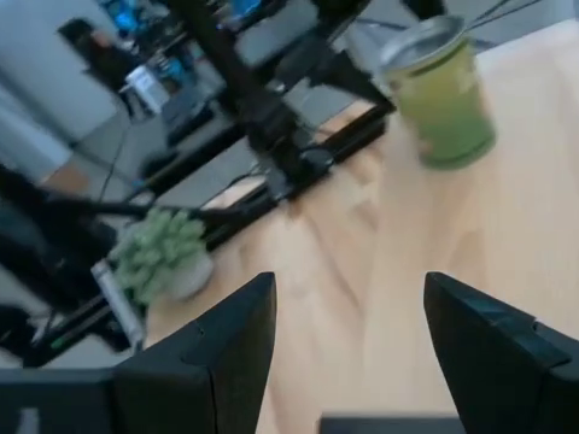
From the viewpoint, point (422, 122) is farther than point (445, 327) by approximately 8.7 inches.
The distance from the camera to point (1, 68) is 185.2 inches.
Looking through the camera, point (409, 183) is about 13.2 inches away.
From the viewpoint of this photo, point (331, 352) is 17.1 inches away.
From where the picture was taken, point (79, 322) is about 30.5 inches away.
